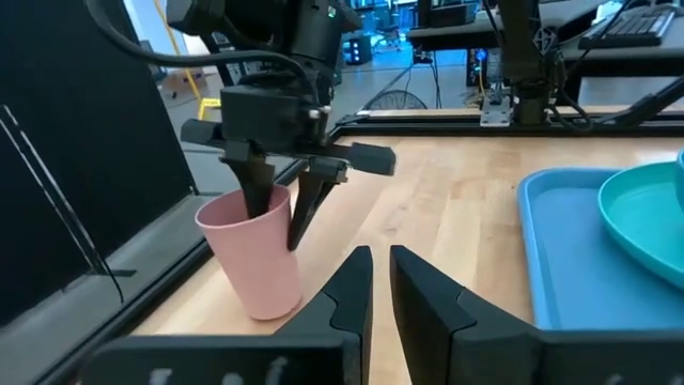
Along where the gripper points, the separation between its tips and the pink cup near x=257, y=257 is 15 centimeters.
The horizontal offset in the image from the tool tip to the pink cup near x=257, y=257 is 8 centimeters to the left.
